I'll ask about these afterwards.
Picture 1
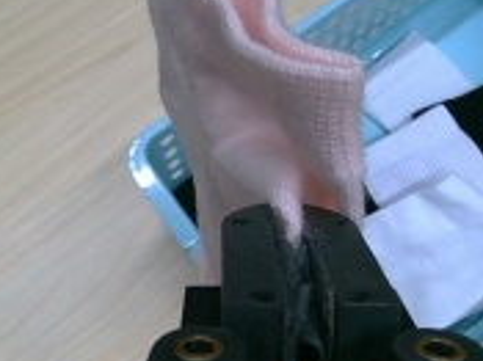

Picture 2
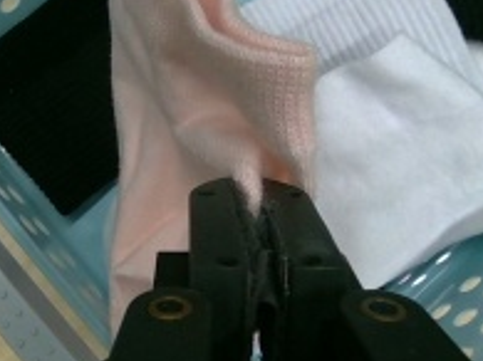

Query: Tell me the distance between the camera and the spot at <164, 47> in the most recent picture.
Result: about 12.5 centimetres
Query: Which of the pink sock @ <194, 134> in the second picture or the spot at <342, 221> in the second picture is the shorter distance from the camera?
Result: the pink sock @ <194, 134> in the second picture
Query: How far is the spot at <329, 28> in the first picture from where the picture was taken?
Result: about 36.5 centimetres
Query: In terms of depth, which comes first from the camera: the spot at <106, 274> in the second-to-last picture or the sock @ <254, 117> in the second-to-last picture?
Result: the sock @ <254, 117> in the second-to-last picture
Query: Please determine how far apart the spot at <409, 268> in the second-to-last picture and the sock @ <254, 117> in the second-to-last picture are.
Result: about 25.4 centimetres
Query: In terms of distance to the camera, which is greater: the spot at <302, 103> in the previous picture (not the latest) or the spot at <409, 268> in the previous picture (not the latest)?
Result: the spot at <409, 268> in the previous picture (not the latest)
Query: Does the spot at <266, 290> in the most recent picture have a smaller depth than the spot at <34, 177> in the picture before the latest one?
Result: yes
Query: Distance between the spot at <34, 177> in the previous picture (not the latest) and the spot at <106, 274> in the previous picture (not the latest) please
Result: about 8.4 centimetres
